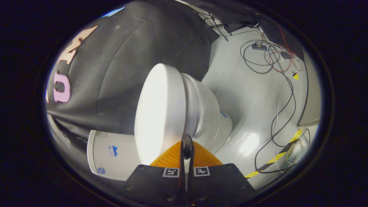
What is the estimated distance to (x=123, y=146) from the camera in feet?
1.30

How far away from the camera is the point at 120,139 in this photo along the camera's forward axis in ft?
1.38

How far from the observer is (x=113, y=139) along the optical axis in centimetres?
38.9

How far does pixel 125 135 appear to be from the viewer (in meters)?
0.46

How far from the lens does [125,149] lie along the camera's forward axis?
390mm

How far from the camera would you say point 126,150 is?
386 millimetres

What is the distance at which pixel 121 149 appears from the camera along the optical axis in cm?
37.3

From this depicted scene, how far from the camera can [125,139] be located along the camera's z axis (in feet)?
1.46
